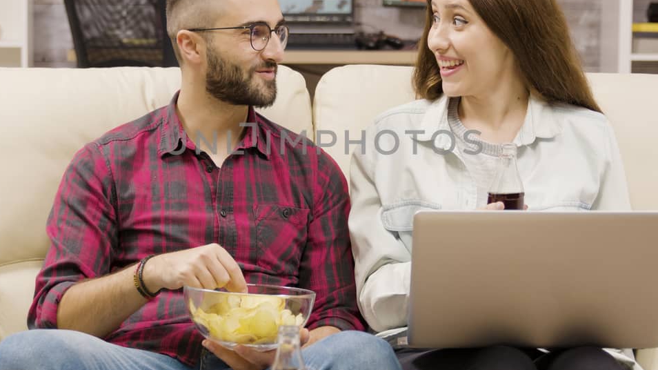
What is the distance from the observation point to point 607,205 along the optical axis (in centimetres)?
177

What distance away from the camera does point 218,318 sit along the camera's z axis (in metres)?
1.33

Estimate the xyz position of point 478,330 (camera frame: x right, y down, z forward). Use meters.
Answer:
(0.21, 0.21, 1.46)

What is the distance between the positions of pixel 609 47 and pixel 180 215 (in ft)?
9.86

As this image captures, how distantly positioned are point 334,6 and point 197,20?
2.63m

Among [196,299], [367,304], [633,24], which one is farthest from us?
[633,24]

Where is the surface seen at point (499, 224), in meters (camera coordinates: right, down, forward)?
(0.22, 0.05, 1.32)

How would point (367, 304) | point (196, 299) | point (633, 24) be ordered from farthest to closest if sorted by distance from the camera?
point (633, 24) > point (367, 304) > point (196, 299)

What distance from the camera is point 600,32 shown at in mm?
4510

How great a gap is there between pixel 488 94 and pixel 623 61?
2444mm

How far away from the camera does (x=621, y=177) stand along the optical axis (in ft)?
5.84

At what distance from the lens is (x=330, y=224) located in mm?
1809

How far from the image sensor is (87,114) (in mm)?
1916

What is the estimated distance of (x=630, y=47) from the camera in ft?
13.5

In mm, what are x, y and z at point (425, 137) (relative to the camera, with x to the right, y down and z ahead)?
(172, -86, 1792)

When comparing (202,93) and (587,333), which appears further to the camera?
(202,93)

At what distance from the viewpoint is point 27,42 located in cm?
409

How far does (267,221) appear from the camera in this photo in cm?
177

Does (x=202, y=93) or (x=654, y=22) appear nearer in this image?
(x=202, y=93)

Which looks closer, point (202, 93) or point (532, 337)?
point (532, 337)

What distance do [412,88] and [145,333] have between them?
710 millimetres

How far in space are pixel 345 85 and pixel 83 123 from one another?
52 cm

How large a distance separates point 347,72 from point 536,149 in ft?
1.44
